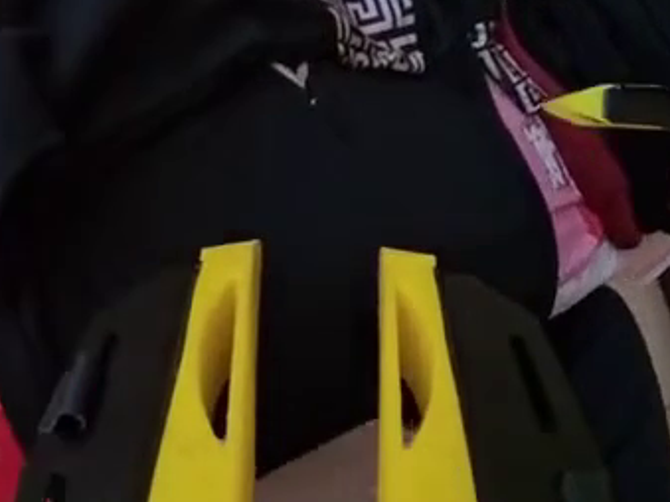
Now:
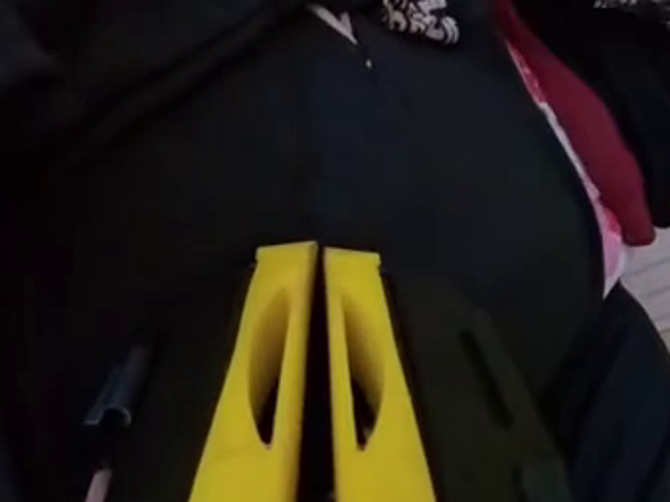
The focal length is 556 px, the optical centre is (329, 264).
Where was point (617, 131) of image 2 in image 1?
[604, 144]
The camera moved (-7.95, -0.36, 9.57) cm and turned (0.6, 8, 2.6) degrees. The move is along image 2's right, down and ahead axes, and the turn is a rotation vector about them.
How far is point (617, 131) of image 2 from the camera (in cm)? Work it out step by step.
Match in image 1: (604, 144)
Lens distortion: too large to triangulate
Depth by eye ≈ 54.1 cm
